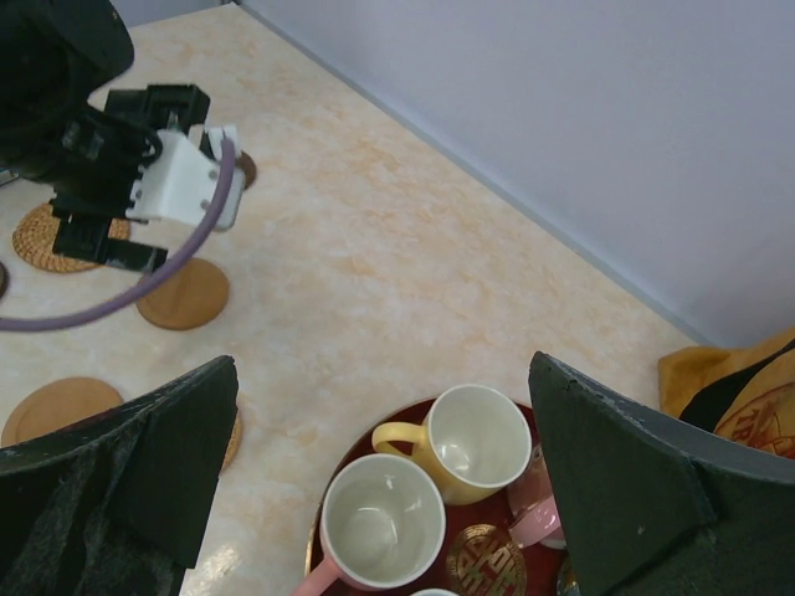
Q: Should the gripper head right in the camera's view if it wants to get sideways closer to the pale yellow handled mug at pixel column 473, row 443?
A: Yes.
Q: If someone wants to set a spoon beside the pink mug at pixel column 539, row 524 on the same side as the gripper, which side, left or right, in the camera's view should they use?
A: Left.
Q: Which side of the image, left or right, is nearer to the pink mug at pixel column 539, row 524?
A: Right.
